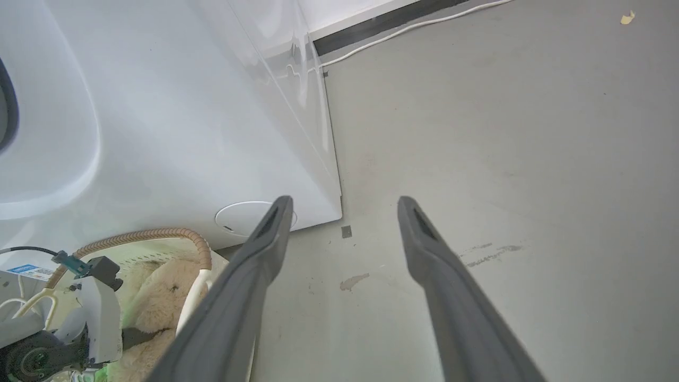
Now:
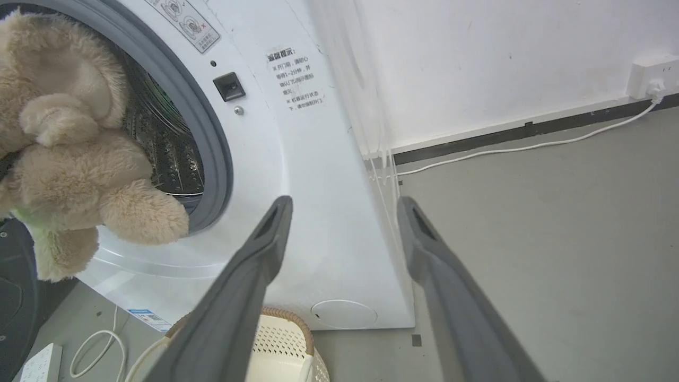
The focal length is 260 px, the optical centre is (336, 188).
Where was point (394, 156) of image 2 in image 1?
[315, 43]
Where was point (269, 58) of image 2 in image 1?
out of view
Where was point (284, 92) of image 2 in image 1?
out of view
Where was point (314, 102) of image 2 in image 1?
out of view
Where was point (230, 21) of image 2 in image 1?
out of view
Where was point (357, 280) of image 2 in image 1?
[251, 171]
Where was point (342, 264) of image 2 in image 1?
[218, 149]
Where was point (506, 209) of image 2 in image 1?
[438, 83]
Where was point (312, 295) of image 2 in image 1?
[205, 203]
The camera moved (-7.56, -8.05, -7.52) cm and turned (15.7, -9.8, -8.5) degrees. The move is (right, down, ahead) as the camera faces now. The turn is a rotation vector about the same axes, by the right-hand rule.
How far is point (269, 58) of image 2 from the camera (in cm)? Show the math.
In image 1: out of view, so can't triangulate
Estimated depth ≈ 19.3 cm
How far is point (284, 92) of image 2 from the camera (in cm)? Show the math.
In image 1: out of view, so can't triangulate
Estimated depth ≈ 20.8 cm
